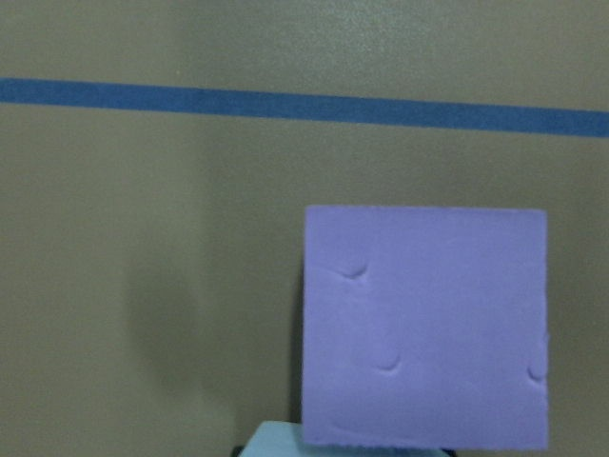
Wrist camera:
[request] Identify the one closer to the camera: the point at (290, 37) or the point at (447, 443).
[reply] point at (447, 443)
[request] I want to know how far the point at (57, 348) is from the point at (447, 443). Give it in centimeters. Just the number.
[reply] 14.6
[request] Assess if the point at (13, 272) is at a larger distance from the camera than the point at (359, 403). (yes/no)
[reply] yes
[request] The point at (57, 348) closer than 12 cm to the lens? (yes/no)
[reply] no
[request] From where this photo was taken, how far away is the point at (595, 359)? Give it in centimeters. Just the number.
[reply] 16.8
